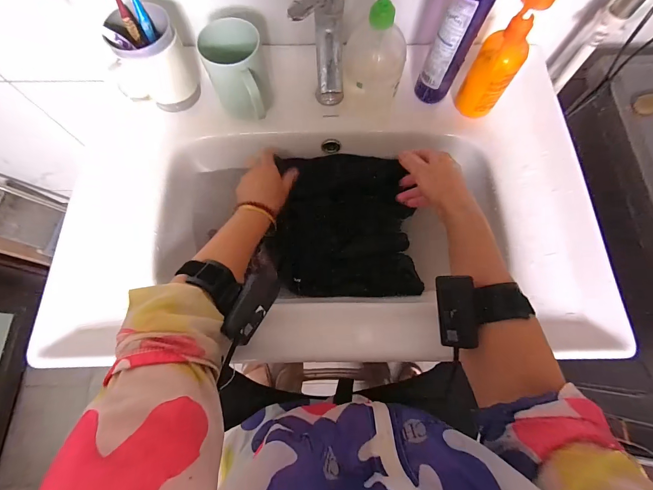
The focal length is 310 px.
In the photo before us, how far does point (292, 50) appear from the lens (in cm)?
49.5

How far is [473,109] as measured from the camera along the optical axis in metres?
0.455

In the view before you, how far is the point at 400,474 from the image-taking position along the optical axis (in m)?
0.259

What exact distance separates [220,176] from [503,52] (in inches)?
17.70

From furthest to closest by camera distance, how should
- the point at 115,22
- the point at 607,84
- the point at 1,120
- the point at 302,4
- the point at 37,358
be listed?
the point at 1,120, the point at 607,84, the point at 115,22, the point at 37,358, the point at 302,4

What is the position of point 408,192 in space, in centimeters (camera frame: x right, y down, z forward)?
(12.1, -7.8, 45.0)

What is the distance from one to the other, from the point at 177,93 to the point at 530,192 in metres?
0.517

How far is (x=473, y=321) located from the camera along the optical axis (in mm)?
298

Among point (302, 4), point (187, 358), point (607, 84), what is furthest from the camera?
point (607, 84)

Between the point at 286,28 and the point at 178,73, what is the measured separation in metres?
0.178

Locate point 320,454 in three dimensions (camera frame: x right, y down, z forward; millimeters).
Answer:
(-5, 178, 258)

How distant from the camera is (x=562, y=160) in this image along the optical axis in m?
0.424

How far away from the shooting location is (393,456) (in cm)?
29.1

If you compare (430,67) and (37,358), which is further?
(430,67)

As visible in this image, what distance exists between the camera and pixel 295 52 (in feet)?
1.627

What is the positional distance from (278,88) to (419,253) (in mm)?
353

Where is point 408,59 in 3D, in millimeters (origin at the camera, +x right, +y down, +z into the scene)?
(133, -298, 494)

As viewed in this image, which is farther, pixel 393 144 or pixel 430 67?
pixel 393 144

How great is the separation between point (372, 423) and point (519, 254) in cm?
28.7

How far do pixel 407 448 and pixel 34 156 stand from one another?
113.4 cm

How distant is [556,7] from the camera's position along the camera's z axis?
448 millimetres

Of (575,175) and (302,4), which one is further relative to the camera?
(575,175)

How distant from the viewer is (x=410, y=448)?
0.979ft
